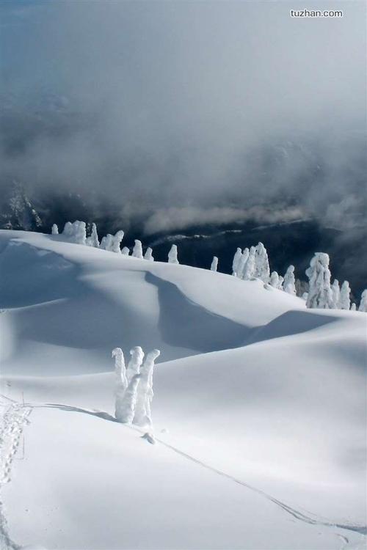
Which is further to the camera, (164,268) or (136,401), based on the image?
(164,268)

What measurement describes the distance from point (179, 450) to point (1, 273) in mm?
47122

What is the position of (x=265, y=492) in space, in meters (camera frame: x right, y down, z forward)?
(1.81, 4.81, 14.12)

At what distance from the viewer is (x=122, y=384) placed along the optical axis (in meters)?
19.7

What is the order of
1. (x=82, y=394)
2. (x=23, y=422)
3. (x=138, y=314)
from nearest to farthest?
(x=23, y=422), (x=82, y=394), (x=138, y=314)

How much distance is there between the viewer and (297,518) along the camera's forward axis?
12719 millimetres

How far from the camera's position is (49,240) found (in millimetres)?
70188

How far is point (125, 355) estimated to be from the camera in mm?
38625

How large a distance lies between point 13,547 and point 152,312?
36.0m

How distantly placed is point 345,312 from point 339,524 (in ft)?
96.5

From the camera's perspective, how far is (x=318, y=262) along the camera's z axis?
55.2 m

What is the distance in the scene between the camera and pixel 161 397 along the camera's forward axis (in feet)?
79.6

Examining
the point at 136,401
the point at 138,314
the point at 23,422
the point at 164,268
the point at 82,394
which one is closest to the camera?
the point at 23,422

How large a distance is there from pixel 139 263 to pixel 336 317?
22.8 meters

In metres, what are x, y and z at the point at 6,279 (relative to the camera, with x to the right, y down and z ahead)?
(-16.04, 0.37, 58.12)

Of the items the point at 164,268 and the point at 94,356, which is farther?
the point at 164,268

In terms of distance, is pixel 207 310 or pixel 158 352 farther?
pixel 207 310

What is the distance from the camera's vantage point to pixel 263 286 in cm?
5603

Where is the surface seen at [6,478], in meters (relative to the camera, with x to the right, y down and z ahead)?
(-3.26, 3.75, 11.77)

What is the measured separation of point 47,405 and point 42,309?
27.0 metres

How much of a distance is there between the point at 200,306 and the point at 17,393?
22756 mm

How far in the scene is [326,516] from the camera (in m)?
13.3

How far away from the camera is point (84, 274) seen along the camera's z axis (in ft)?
175
